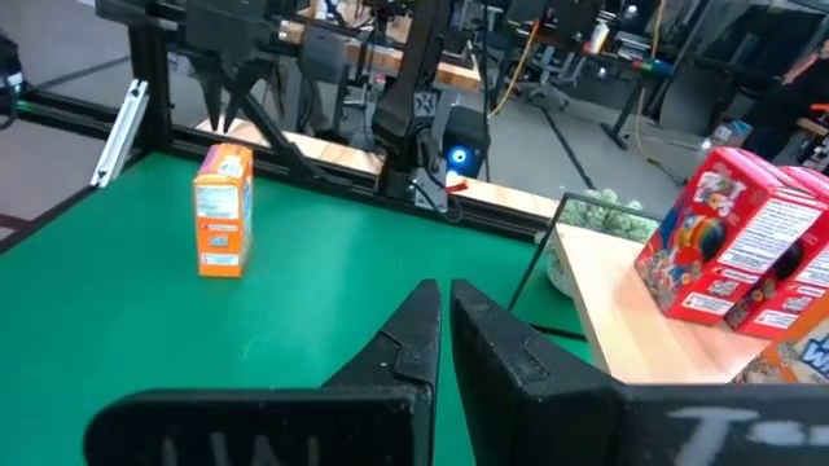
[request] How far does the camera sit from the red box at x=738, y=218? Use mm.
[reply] 290 mm
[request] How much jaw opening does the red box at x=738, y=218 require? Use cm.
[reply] 8.1 cm
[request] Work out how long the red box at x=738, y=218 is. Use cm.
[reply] 12.8 cm
